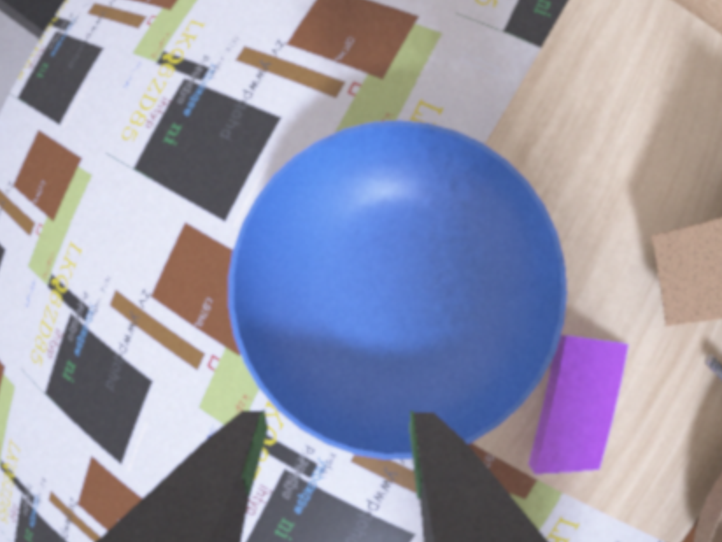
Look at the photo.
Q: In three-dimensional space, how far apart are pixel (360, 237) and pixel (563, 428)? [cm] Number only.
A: 16
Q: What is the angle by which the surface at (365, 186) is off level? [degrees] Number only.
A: 38
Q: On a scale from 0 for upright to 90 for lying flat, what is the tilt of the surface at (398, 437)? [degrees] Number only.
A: 26
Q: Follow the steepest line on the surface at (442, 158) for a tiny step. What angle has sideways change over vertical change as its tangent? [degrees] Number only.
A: 34
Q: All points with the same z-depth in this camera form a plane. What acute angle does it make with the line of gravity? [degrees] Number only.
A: 81
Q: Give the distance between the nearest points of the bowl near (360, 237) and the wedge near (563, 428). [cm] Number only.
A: 2
